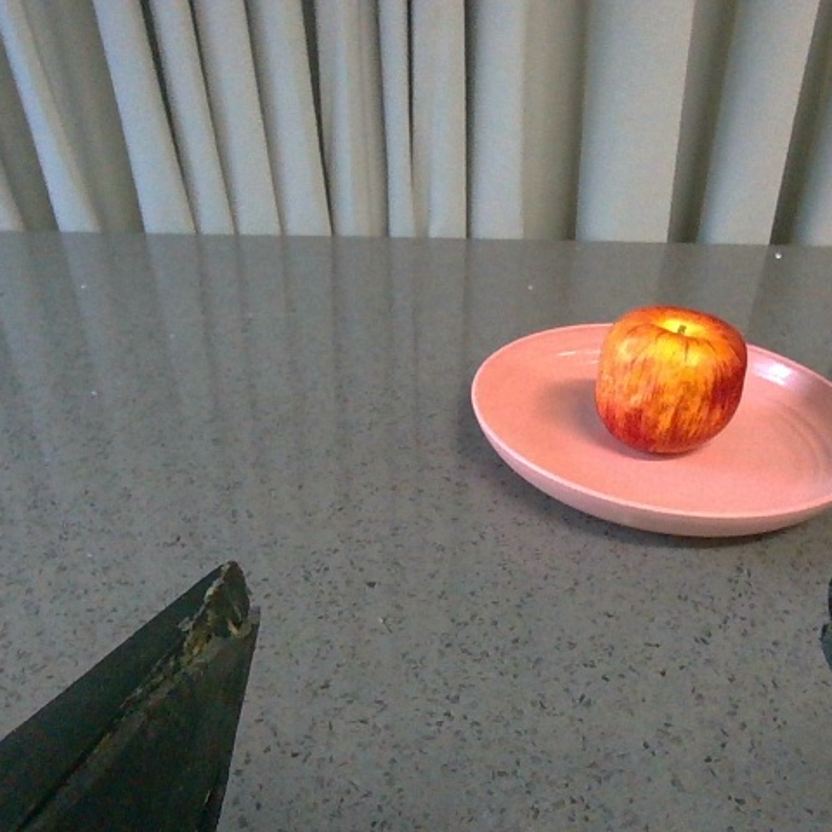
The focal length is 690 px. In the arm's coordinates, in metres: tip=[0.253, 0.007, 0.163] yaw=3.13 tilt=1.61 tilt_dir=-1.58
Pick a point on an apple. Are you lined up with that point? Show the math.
Apple: at (669, 380)
Going straight down, the gripper lands: below the image
Gap right in the image ≈ 0.085 m
Gap up in the image ≈ 0.202 m
Image right, in the arm's axes = (cos(yaw), sin(yaw)) = (cos(3.13), sin(3.13)) = (-1.000, 0.012)
Image up, in the arm's axes = (-sin(yaw), cos(yaw)) = (-0.012, -1.000)
Move = gap right * image right + gap up * image up = 0.085 * (-1.000, 0.012) + 0.202 * (-0.012, -1.000) = (-0.087, -0.201) m
Target = tip + move = (0.253, 0.007) + (-0.087, -0.201) = (0.166, -0.194) m
Distance to move = sqrt((-0.087)^2 + (-0.201)^2) = 0.219 m
Lined up (within 0.02 m)? 0.219 >= 0.02, so no
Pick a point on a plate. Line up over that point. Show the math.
Plate: at (794, 451)
Going straight down, the gripper lands: below the image
Gap right in the image ≈ 0.162 m
Gap up in the image ≈ 0.223 m
Image right, in the arm's axes = (cos(yaw), sin(yaw)) = (cos(3.13), sin(3.13)) = (-1.000, 0.012)
Image up, in the arm's axes = (-sin(yaw), cos(yaw)) = (-0.012, -1.000)
Move = gap right * image right + gap up * image up = 0.162 * (-1.000, 0.012) + 0.223 * (-0.012, -1.000) = (-0.165, -0.221) m
Target = tip + move = (0.253, 0.007) + (-0.165, -0.221) = (0.088, -0.214) m
Distance to move = sqrt((-0.165)^2 + (-0.221)^2) = 0.276 m
Lined up before the move (within 0.02 m)? 0.276 >= 0.02, so no
